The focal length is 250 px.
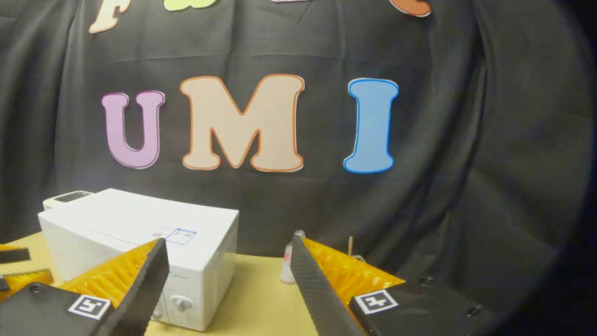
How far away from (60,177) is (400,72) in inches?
55.84

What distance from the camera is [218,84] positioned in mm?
642

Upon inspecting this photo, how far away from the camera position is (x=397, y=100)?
26.32 inches

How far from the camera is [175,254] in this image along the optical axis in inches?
14.41

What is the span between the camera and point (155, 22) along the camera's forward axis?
601 millimetres

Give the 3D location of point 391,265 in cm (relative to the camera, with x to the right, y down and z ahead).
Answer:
(37.5, 41.2, 81.7)

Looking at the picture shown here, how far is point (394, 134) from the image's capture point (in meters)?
0.691

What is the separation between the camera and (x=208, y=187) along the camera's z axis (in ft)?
2.361

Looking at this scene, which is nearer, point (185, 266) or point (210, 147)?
point (185, 266)

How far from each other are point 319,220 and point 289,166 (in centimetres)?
21.6

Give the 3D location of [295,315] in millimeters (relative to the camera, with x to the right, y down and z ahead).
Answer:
(26, 417, 516)

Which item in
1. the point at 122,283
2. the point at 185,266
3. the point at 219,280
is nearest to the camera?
the point at 122,283

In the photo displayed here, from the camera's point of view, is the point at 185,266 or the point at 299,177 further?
the point at 299,177

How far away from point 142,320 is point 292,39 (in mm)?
743

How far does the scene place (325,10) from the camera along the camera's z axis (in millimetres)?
607

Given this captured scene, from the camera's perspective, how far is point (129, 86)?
64.6cm

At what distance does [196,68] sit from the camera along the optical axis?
63.4 cm

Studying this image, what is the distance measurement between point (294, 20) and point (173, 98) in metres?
0.465

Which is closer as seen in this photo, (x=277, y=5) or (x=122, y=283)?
(x=122, y=283)

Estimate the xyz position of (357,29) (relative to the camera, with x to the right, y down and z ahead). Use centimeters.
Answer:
(21.0, -44.7, 61.9)

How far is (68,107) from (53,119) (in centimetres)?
11.0

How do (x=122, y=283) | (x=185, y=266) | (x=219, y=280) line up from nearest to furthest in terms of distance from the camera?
(x=122, y=283) < (x=185, y=266) < (x=219, y=280)

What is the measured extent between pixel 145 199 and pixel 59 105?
0.704 m
